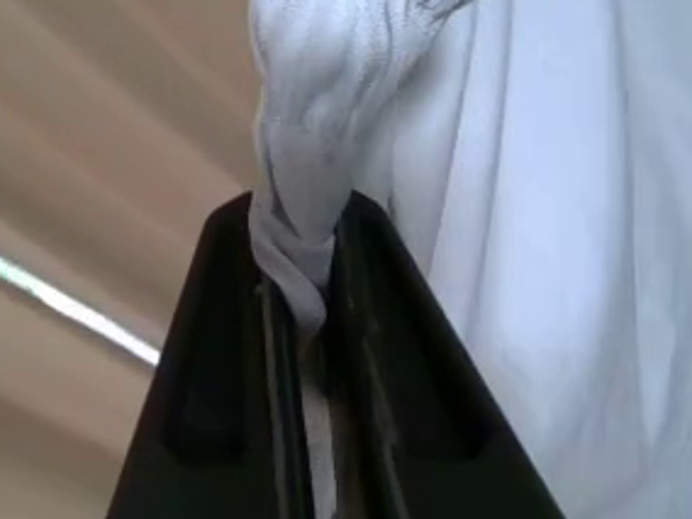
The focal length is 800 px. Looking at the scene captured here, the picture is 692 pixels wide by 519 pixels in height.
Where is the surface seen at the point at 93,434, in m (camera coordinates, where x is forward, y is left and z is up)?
(0.914, 0.299, -0.210)

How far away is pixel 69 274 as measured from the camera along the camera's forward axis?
0.784 metres

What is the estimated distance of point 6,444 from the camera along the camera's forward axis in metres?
0.824

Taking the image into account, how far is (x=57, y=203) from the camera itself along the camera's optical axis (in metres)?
0.771

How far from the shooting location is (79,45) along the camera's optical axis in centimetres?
73.7

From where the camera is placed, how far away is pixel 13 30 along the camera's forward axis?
689 mm

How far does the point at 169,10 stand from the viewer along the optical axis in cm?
80.7

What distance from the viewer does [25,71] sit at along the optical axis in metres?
0.713

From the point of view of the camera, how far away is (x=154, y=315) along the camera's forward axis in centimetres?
88.8

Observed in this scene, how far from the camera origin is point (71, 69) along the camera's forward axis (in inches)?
29.25
